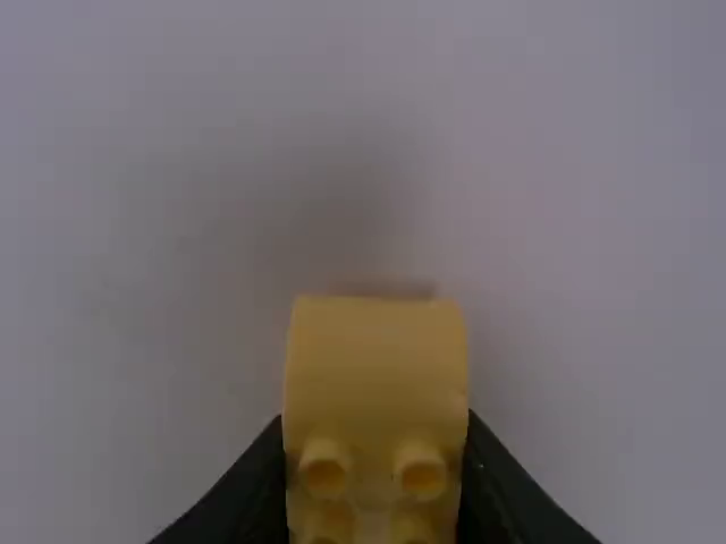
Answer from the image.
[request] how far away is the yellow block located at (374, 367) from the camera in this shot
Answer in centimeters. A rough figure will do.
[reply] Close to 8 centimeters.
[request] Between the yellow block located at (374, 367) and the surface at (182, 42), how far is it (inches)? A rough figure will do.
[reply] ~3 inches
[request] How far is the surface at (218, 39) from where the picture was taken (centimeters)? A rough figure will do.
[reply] Somewhere near 9 centimeters.
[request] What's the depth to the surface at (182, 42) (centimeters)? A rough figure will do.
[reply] Looks like 9 centimeters.
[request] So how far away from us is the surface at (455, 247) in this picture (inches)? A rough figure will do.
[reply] About 4 inches from the camera.
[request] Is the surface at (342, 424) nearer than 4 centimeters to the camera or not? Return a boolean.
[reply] false
